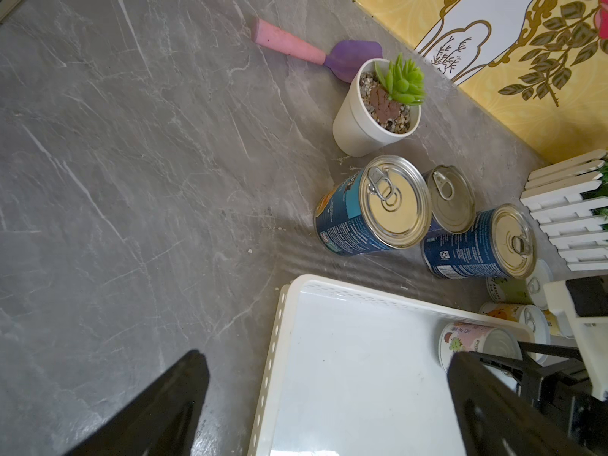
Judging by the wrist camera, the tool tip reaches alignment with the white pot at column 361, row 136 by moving up.
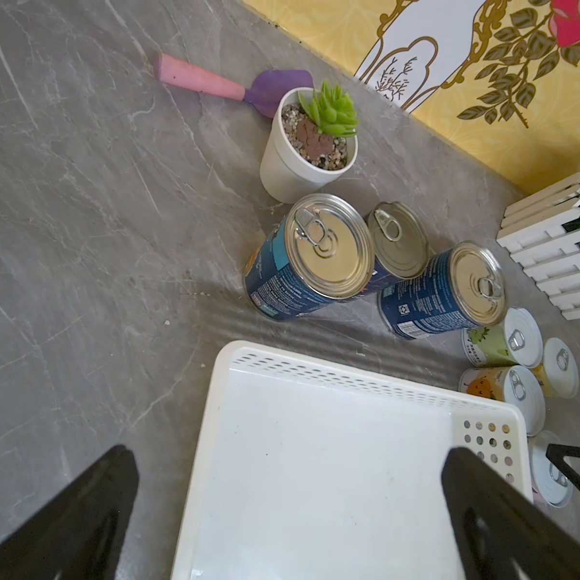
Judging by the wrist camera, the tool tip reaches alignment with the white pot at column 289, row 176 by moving up.
